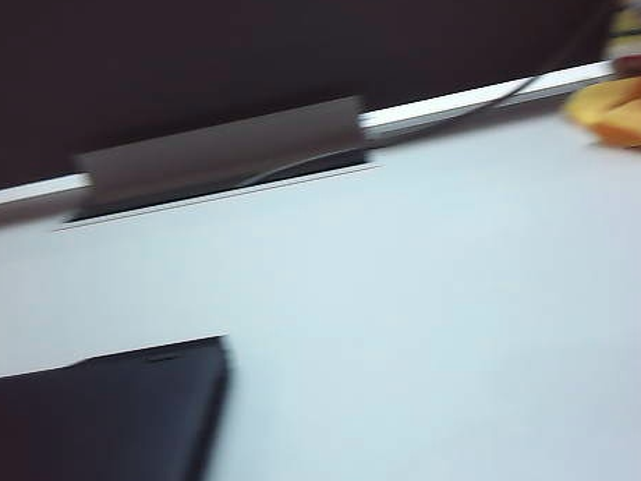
[INFO] the point at <209, 41> camera range: 751 millimetres
[INFO] depth gap the point at <156, 386> vs the point at <591, 381>: 61 millimetres
[INFO] the point at <563, 163> distance from viewpoint: 555 millimetres
